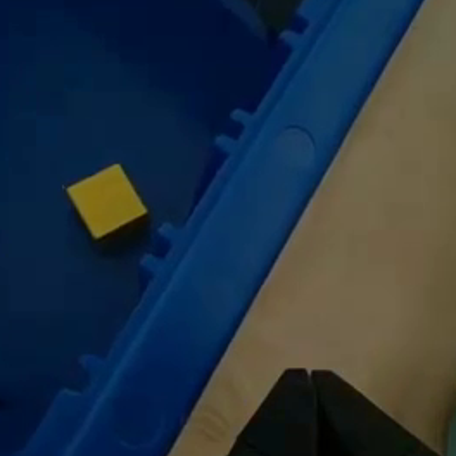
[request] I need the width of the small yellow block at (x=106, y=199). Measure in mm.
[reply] 31 millimeters
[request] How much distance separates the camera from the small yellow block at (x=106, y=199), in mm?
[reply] 285 millimeters
